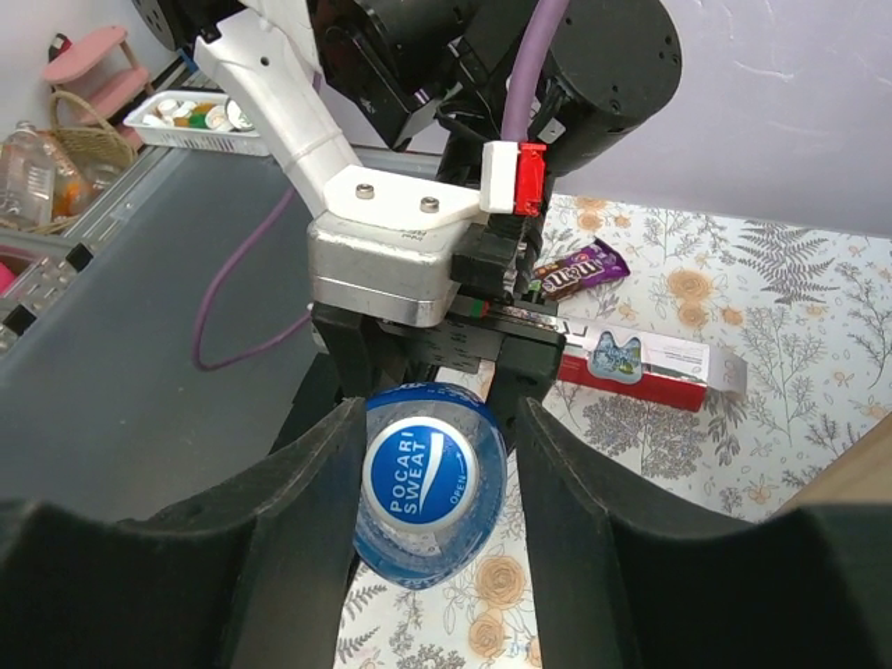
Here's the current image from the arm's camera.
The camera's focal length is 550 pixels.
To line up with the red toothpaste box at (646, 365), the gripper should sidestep right.
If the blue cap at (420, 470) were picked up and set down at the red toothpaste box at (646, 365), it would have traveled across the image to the right.
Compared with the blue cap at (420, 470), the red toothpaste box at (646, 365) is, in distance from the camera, farther.
